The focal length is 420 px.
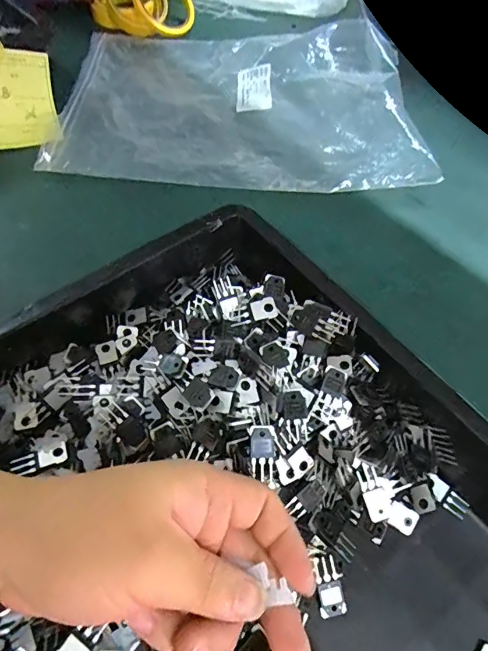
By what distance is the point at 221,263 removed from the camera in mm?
376

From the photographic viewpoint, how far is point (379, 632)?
264 mm

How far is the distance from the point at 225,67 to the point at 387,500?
0.59 meters

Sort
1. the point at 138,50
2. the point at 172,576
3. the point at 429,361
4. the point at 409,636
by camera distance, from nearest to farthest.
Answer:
the point at 172,576, the point at 409,636, the point at 429,361, the point at 138,50

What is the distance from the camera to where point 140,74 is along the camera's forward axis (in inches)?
22.97

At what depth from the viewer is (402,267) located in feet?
1.37

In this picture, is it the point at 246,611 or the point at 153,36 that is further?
the point at 153,36

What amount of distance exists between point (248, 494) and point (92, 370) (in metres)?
0.17

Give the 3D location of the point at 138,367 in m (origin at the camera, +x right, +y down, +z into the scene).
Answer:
(-0.075, 0.030, 0.302)

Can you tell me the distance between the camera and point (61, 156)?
478 mm

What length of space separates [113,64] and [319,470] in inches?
23.50

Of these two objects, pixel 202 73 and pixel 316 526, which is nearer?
pixel 316 526

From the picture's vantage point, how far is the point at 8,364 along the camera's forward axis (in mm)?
303

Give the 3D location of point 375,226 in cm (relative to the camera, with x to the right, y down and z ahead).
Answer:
(13.6, -10.2, 43.8)

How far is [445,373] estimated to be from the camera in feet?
1.20

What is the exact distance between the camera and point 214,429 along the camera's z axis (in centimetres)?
27.2

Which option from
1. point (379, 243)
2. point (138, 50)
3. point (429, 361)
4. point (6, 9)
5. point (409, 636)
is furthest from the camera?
point (138, 50)

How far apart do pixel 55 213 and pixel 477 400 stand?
444mm

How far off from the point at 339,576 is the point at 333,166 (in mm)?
421

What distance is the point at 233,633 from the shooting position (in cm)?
18.6

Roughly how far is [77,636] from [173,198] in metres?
0.38

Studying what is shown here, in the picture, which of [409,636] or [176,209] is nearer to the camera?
[409,636]

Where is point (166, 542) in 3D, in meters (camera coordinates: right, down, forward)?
(-0.031, 0.087, 0.170)
